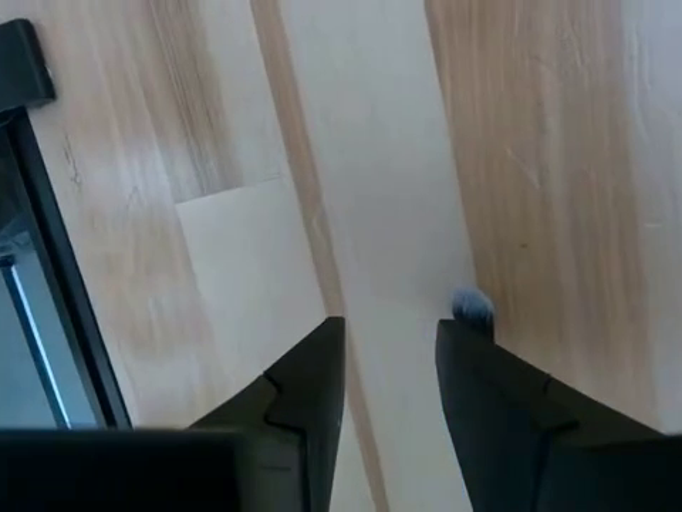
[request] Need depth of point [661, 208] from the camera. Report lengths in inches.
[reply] about 3.7 in
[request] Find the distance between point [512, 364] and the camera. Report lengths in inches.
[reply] about 3.1 in
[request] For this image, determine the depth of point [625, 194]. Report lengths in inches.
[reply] about 3.8 in
